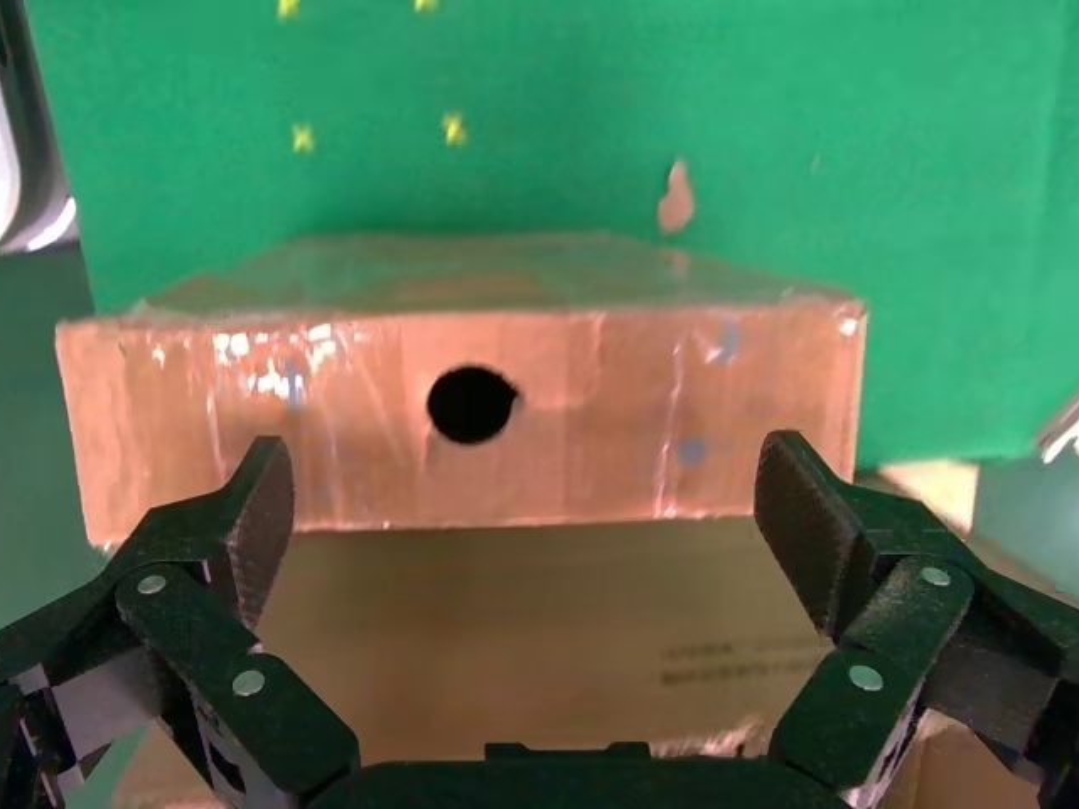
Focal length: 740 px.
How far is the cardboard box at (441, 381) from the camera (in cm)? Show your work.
Actual size ≈ 17.7 cm
Endpoints: (67, 400), (861, 360)
Size in the image = sqrt((861 - 67)^2 + (400 - 360)^2) = 795 px
Depth = focal length * actual size / size in the image = 740 * 17.7 / 795 = 16.5 cm
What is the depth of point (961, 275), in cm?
36.9
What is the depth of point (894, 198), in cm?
35.7
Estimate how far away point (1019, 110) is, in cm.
34.4
